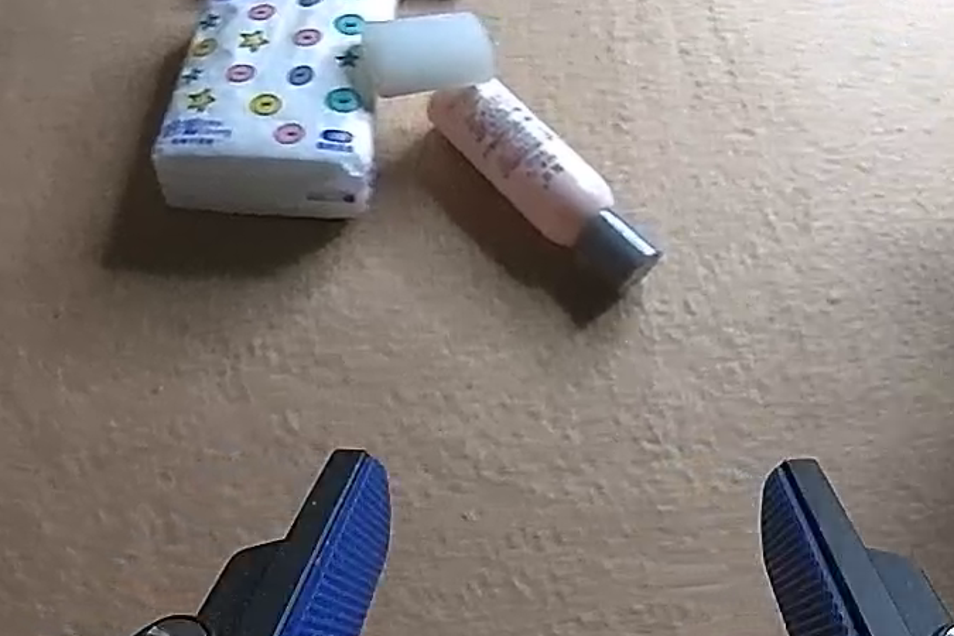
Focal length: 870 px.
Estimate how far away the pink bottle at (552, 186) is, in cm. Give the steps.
Physical size ≈ 6.8 cm
Edges: (454, 88), (642, 276)
Size in the image = √((642 - 454)² + (276 - 88)²) = 266 px
Depth = focal length × physical size / size in the image = 870 × 6.8 / 266 = 22.2 cm
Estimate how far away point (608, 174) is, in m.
0.238
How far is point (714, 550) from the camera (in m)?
0.189
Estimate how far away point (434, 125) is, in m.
0.229
